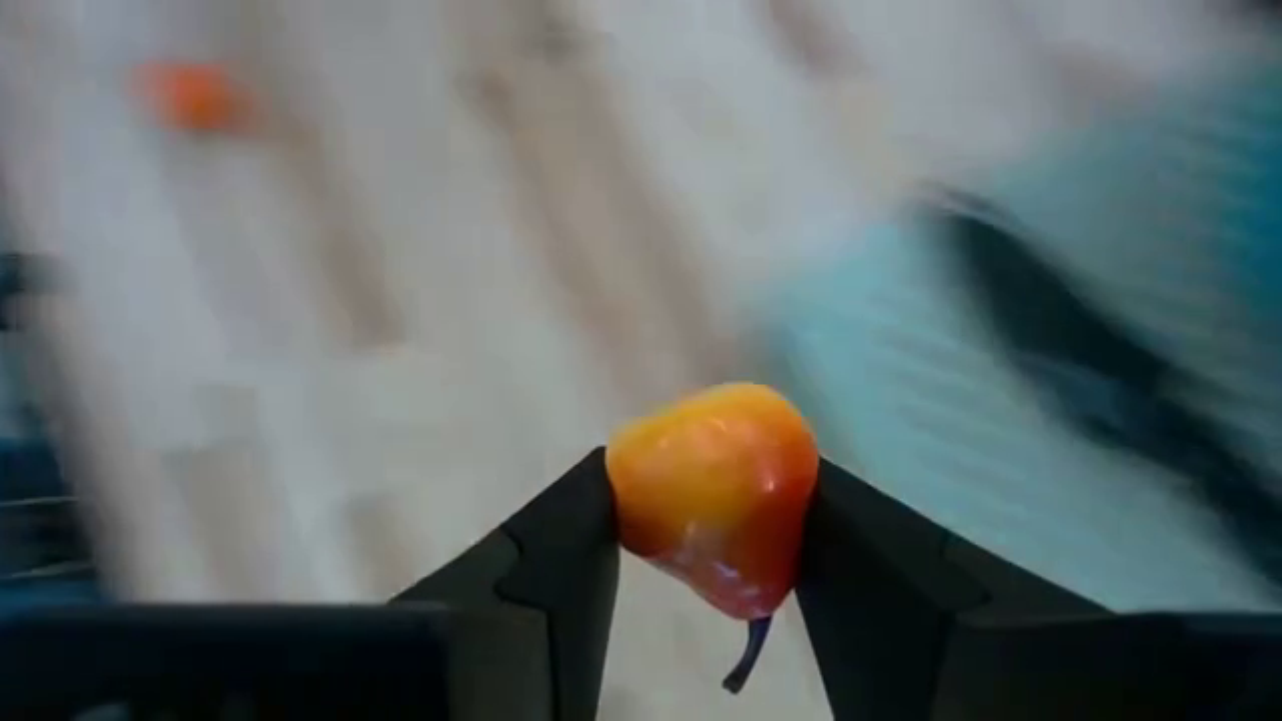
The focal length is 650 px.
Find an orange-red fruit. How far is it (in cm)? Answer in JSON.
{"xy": [714, 491], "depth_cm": 8.4}
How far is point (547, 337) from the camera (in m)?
0.377
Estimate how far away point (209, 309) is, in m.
0.411
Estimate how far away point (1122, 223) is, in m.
0.337
